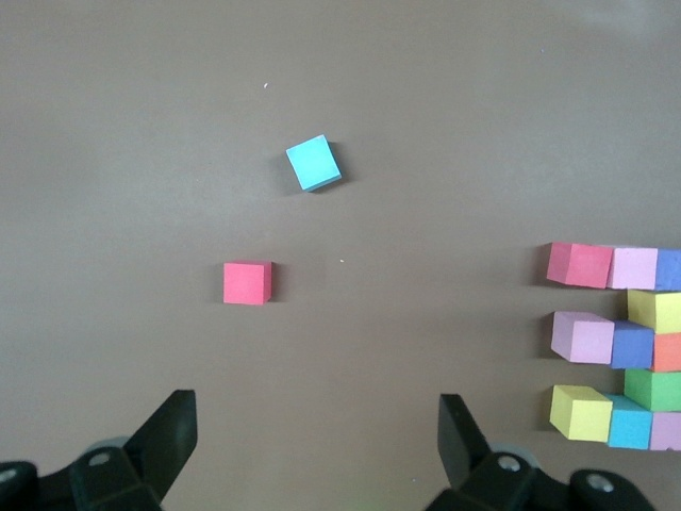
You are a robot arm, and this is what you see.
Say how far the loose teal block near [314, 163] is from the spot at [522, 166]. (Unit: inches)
That's roughly 12.7 inches.
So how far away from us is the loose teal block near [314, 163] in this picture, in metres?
Looks like 0.584 metres.
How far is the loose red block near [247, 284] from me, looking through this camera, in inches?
Close to 23.7 inches.
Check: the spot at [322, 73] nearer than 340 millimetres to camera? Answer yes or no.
No
